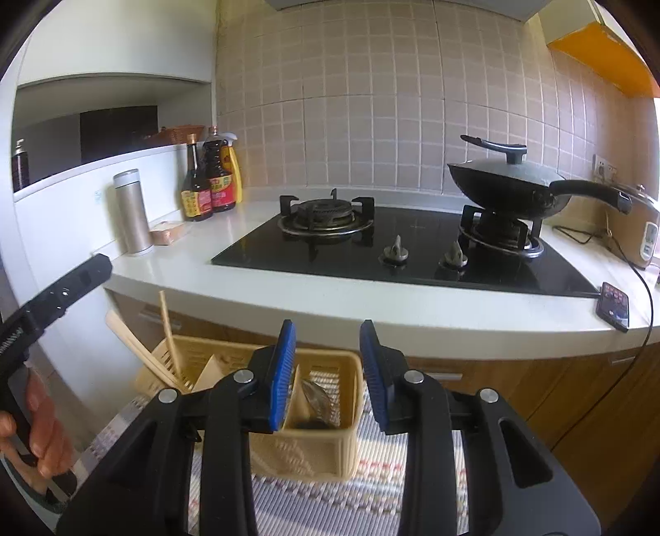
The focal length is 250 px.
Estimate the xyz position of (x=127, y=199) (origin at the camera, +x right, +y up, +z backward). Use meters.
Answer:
(-0.455, 0.155, -0.421)

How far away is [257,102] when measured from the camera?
28.82 inches

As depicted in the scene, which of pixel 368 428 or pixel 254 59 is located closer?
pixel 368 428

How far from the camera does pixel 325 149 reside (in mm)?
768

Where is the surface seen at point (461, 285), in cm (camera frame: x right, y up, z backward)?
(19.1, -2.6, -33.0)

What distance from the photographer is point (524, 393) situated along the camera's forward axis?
1.000 feet

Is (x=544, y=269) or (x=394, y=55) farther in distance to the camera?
(x=394, y=55)

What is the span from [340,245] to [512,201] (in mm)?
341

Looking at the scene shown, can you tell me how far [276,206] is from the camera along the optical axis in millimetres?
779

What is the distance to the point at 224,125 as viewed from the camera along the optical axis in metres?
0.80

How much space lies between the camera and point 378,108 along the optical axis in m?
0.67

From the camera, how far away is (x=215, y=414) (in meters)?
0.06

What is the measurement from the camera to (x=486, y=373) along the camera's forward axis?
29.6cm

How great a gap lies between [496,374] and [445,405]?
336mm

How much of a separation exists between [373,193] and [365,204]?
253 millimetres

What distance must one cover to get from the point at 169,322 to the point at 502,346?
0.55 meters

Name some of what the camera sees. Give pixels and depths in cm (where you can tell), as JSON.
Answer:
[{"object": "phone", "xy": [614, 305]}, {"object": "pale wooden utensil", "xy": [136, 351], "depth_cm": 14.8}, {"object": "yellow plastic utensil caddy", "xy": [305, 449], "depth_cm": 14.8}, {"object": "woven striped mat", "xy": [330, 503]}, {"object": "white countertop", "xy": [330, 305], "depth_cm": 30.8}, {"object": "black glass gas hob", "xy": [395, 243]}]

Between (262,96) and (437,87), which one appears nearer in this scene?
(437,87)
